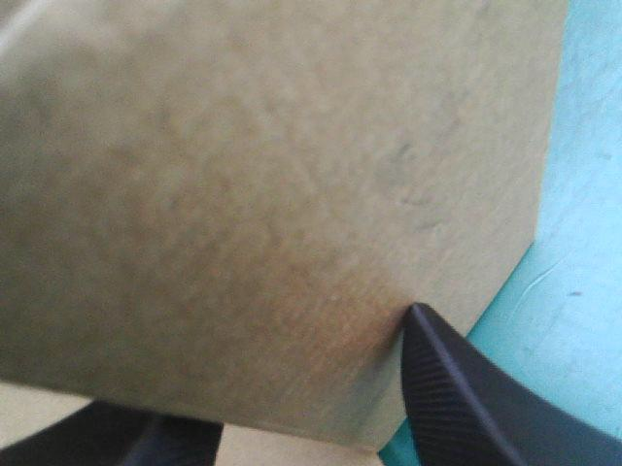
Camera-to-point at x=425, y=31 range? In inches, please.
Approx. 2.7in.
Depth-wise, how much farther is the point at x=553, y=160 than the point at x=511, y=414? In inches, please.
Approx. 5.0in.
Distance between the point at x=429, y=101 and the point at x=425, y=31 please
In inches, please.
Approx. 0.5in.
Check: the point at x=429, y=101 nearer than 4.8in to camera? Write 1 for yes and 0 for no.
1
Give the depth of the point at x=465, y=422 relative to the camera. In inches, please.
Approx. 3.0in.
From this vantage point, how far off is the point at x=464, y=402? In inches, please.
Approx. 3.1in.
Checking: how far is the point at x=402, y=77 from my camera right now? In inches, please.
Approx. 2.8in.
